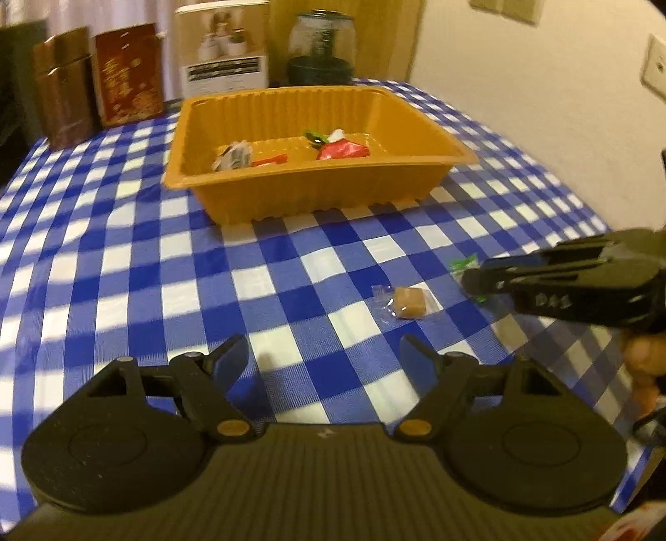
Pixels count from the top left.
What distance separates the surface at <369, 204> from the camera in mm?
297 millimeters.
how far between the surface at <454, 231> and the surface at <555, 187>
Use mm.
291 millimeters.
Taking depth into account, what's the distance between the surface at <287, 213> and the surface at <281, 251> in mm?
43 millimeters.
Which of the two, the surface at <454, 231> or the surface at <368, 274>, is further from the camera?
The surface at <454, 231>.
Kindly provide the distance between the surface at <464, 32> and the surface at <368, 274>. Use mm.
614 millimeters.
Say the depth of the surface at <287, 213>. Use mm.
271 millimeters.
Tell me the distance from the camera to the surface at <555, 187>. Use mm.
395 millimeters.
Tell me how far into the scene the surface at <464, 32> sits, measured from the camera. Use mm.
476 millimeters.
